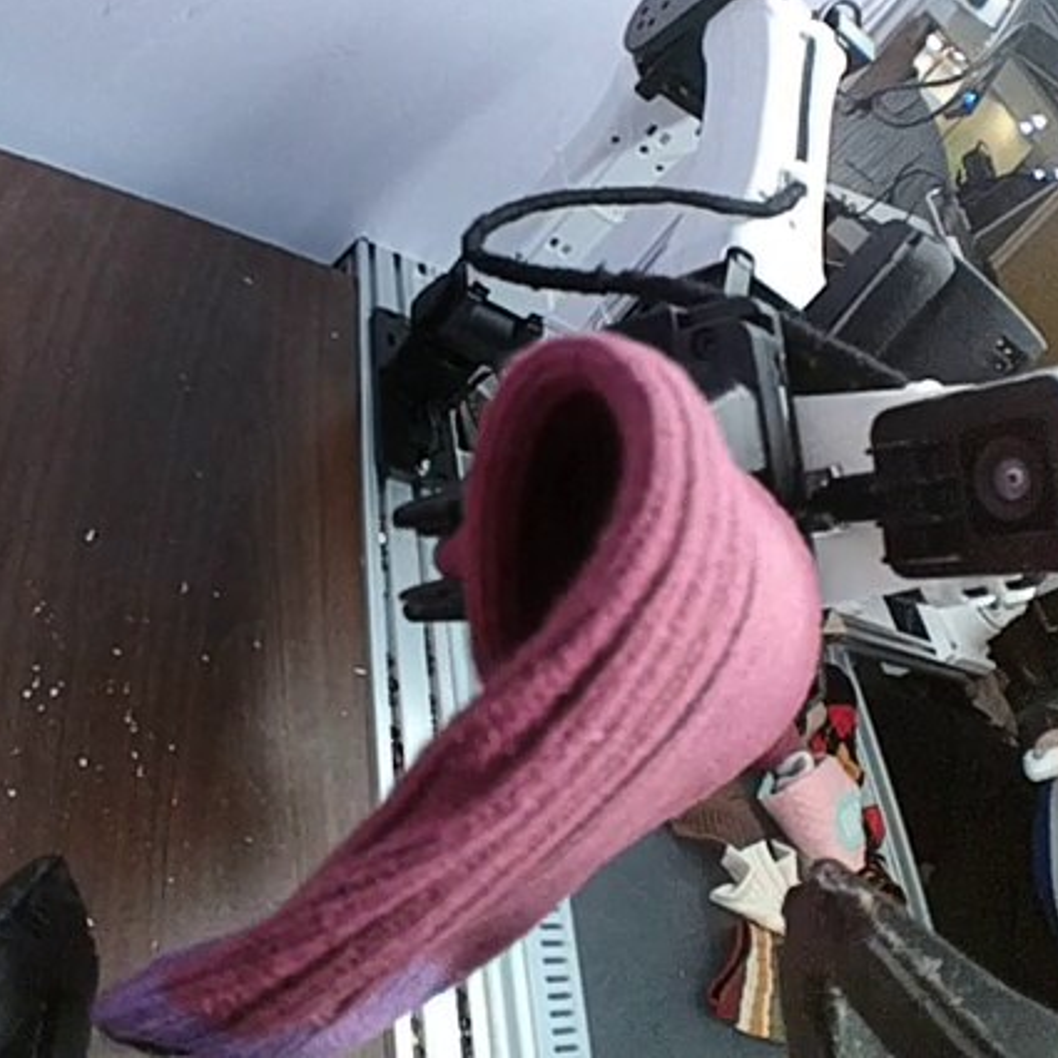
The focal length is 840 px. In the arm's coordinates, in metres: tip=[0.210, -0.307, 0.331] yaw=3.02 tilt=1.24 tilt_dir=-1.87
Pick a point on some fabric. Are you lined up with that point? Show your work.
Fabric: at (638, 578)
Where the gripper would land, going straight down: (439, 920)
Error right in the image: about -0.011 m (measured parallel to the ground, though from here the point appears right of the landing spot)
Error up in the image: about 0.013 m
Image right, in the arm's axes = (cos(yaw), sin(yaw)) = (cos(3.02), sin(3.02)) = (-0.993, 0.121)
Image up, in the arm's axes = (-sin(yaw), cos(yaw)) = (-0.121, -0.993)
Move = error right * image right + error up * image up = -0.011 * (-0.993, 0.121) + 0.013 * (-0.121, -0.993) = (0.009, -0.014) m
New position = tip + move = (0.210, -0.307) + (0.009, -0.014) = (0.219, -0.321) m
Distance to move = sqrt(0.009^2 + (-0.014)^2) = 0.017 m
Lined up (within 0.02 m)? 0.017 < 0.02, so yes
